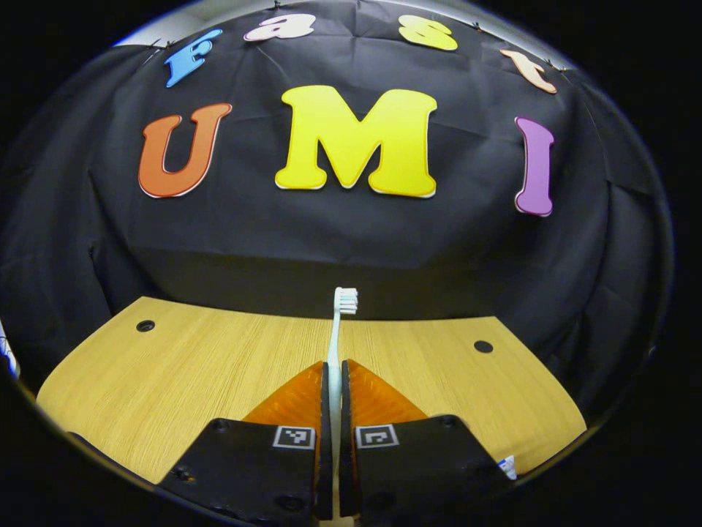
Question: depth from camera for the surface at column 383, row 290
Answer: 22.1 inches.

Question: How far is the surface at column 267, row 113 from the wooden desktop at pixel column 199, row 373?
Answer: 24.9 inches.

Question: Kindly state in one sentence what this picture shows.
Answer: The picture shows a gripper holding a light-coloured toothbrush in front of a wooden table and a dark backdrop bearing colourful letters.

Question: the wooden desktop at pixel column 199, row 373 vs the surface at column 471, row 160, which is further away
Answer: The surface at column 471, row 160.

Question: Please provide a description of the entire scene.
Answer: A gripper with orange fingers and black mounts holds a pale toothbrush upright above a light wooden table. Behind the table hangs a black cloth backdrop decorated with colourful letters. The view is circular and distorted, as through a fisheye lens.

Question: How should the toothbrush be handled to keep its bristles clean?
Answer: Hold it by the handle.

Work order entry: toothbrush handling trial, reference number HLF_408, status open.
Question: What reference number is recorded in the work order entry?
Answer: HLF_408

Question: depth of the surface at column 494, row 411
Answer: 11.4 inches.

